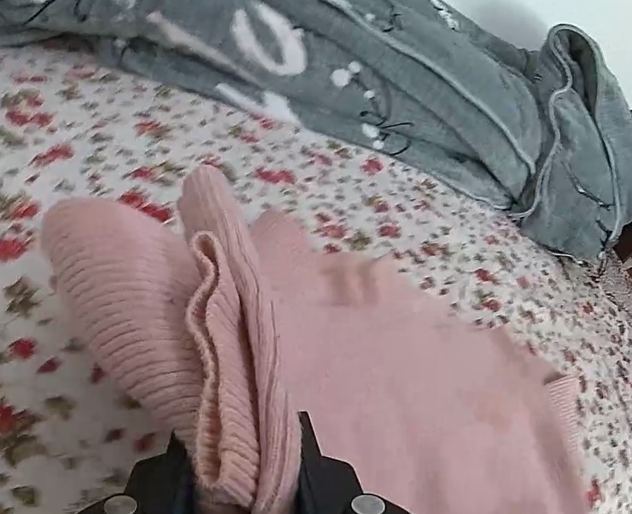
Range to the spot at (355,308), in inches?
roughly 11.2 in

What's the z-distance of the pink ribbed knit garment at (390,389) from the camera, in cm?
roughly 24.1 cm

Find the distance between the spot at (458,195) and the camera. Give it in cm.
roughly 58.0 cm

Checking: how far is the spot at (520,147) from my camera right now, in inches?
roughly 22.7 in

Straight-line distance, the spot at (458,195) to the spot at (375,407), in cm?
roughly 42.6 cm

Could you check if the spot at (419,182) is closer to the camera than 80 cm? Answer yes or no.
yes

